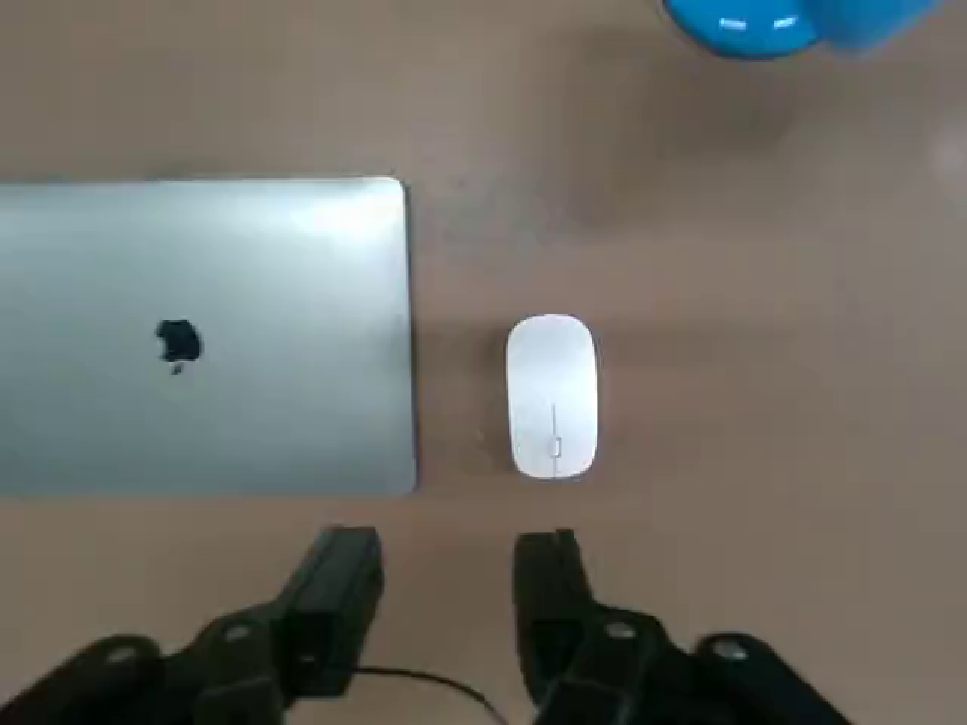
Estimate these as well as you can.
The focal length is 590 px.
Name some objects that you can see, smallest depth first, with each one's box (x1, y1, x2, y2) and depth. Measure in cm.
- white computer mouse: [506, 314, 598, 479]; 38.0 cm
- silver laptop: [0, 178, 416, 495]; 38.5 cm

